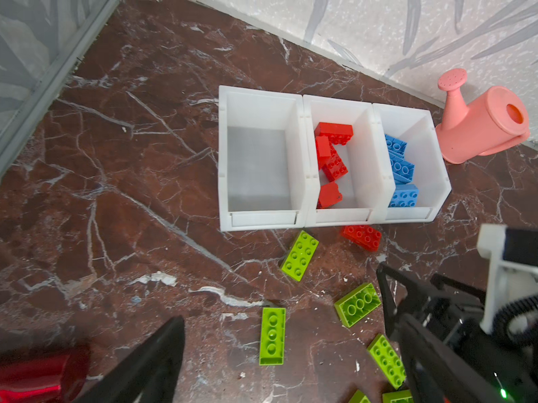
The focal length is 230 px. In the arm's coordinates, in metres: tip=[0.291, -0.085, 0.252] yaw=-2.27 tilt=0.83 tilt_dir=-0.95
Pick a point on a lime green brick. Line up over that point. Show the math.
Lime green brick: at (360, 303)
Spot straight below the gripper: (242, 298)
Gap right in the picture ≈ 0.173 m
Gap up in the picture ≈ -0.010 m
Picture right, in the arm's axes = (cos(yaw), sin(yaw)) = (cos(-2.27), sin(-2.27)) = (-0.644, -0.765)
Picture up, in the arm's axes = (-sin(yaw), cos(yaw)) = (0.765, -0.644)
Move = gap right × picture right + gap up × picture up = 0.173 × (-0.644, -0.765) + (-0.010) × (0.765, -0.644) = (-0.119, -0.126) m
Goal = tip + move = (0.291, -0.085) + (-0.119, -0.126) = (0.172, -0.211) m
Length of the move = √((-0.119)² + (-0.126)²) = 0.173 m
Lined up to begin with (within 0.02 m)? 0.173 ≥ 0.02, so no
